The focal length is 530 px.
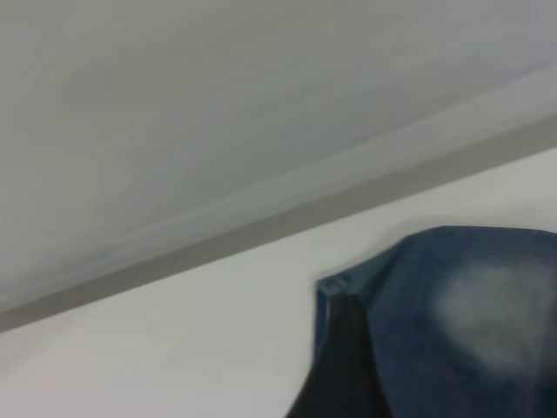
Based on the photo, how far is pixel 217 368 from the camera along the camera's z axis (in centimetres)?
53.0

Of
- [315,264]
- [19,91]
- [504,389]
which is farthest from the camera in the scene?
[315,264]

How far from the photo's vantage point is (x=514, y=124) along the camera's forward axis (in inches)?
22.07

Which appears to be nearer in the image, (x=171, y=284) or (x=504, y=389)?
(x=504, y=389)

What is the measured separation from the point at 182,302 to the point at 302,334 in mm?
133

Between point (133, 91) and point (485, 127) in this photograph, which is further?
point (485, 127)

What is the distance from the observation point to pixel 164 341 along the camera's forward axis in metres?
0.552

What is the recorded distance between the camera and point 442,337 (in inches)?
18.84

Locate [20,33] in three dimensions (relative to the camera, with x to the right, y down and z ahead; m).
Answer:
(-0.154, -0.106, 0.315)

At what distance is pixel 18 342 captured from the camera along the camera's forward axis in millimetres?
588

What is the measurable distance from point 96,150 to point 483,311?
0.358 meters

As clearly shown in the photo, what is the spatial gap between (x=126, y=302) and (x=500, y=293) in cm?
37.5

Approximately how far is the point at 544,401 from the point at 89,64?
43.2cm

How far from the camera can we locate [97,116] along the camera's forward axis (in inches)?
15.50

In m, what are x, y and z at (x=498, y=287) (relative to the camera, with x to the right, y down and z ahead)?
(0.191, 0.065, 0.480)

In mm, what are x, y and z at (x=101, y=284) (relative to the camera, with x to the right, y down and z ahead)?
(-211, 80, 620)

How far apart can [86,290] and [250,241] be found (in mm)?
202

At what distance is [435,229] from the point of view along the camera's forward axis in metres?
0.514

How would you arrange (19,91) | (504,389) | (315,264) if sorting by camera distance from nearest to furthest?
1. (19,91)
2. (504,389)
3. (315,264)

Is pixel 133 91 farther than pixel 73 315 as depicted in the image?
No

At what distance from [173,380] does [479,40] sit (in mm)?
421

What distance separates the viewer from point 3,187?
441 mm

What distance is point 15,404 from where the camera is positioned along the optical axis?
1.855 ft
